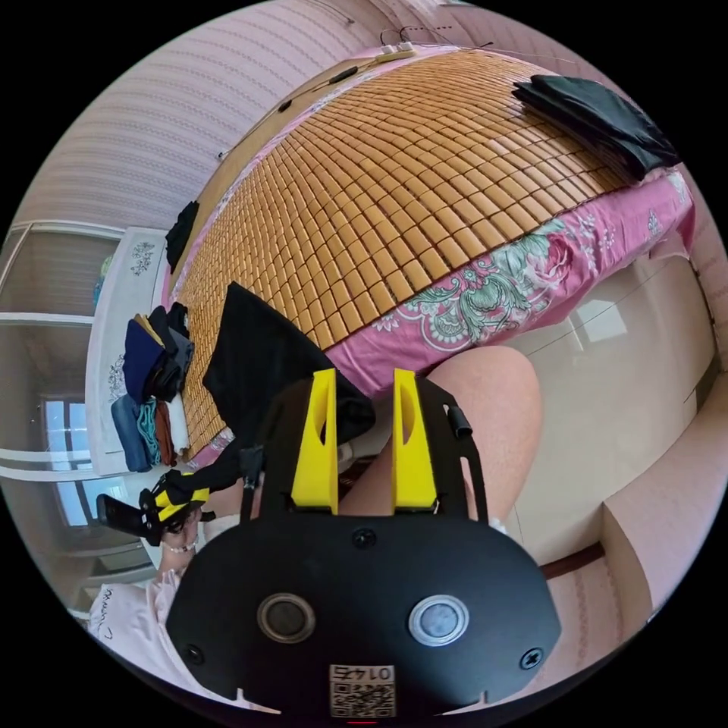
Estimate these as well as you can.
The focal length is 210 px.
the spot at pixel (396, 216) depth from viewpoint (centimetres): 23
lens-to-spot at pixel (340, 308) distance (centimetres): 27
further back: the spot at pixel (430, 319) or the spot at pixel (248, 403): spot at pixel (248, 403)
point-to-point distance the spot at pixel (205, 277)–the spot at pixel (188, 315) (centimetres): 20
deeper object, the spot at pixel (209, 387) vs the spot at pixel (188, 315): spot at pixel (188, 315)
Euclidean the spot at pixel (248, 403)–the spot at pixel (396, 216) (centimetres): 41
